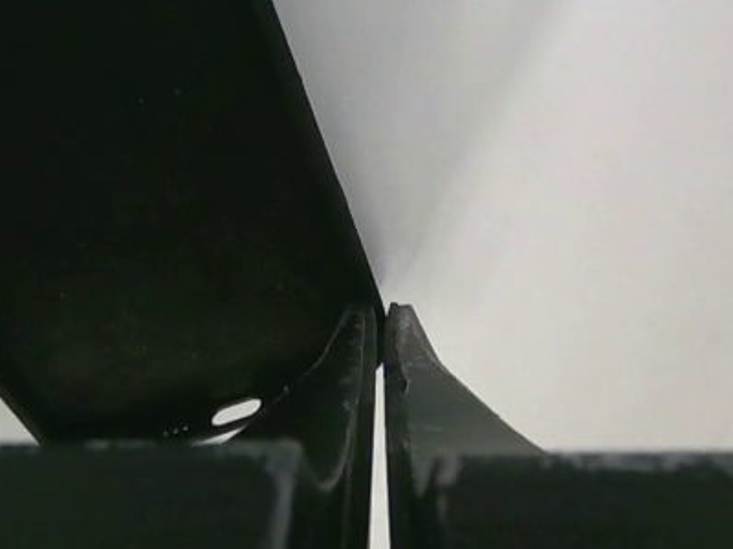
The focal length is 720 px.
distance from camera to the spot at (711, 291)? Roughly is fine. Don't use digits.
One hundred eighty-three millimetres

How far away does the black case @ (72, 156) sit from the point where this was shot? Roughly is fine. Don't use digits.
One hundred twenty-six millimetres

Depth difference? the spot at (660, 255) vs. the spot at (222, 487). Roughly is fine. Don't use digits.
One hundred thirty-nine millimetres

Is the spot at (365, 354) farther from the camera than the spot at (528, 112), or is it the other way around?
The spot at (528, 112)

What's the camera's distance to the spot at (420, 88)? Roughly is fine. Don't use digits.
One hundred thirty-six millimetres

